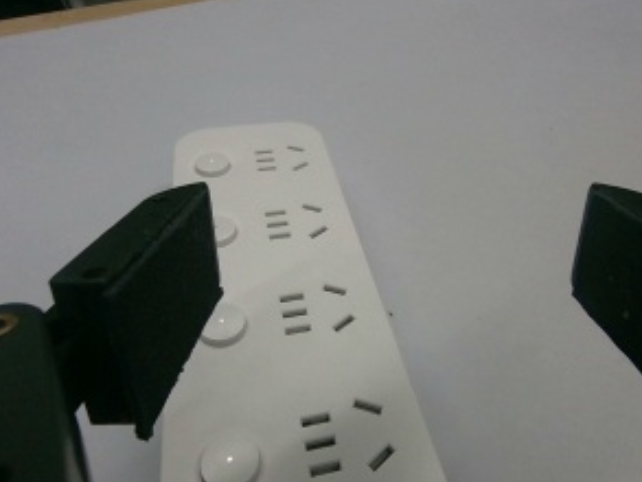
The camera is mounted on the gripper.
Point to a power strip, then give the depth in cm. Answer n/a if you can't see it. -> x=292, y=331, 15.2 centimetres
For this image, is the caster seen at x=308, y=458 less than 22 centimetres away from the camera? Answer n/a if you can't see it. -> n/a
